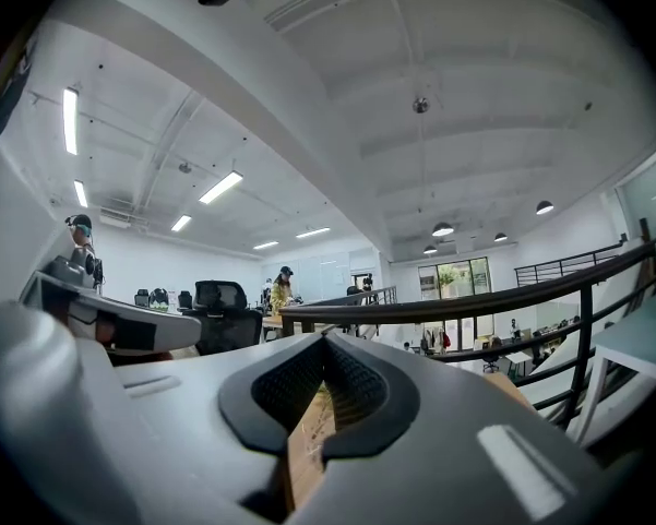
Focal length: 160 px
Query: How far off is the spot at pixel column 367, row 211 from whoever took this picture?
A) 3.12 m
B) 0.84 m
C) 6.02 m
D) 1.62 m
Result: A)
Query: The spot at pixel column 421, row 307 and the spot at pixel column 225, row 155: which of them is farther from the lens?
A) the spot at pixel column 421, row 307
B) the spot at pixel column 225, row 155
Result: B)
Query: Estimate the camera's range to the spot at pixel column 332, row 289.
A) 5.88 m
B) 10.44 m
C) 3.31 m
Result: A)
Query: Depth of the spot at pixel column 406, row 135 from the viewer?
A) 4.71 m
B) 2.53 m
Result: B)
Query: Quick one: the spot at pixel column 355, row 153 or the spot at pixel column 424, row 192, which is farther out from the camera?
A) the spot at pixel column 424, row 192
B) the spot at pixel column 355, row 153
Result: A)
